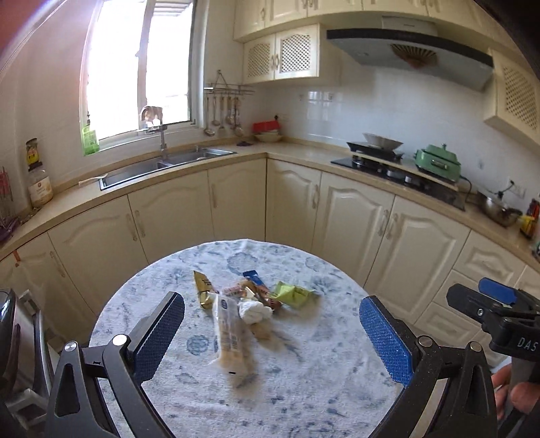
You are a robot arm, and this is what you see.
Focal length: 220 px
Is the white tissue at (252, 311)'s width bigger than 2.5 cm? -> yes
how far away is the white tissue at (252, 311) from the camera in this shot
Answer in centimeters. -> 33.4
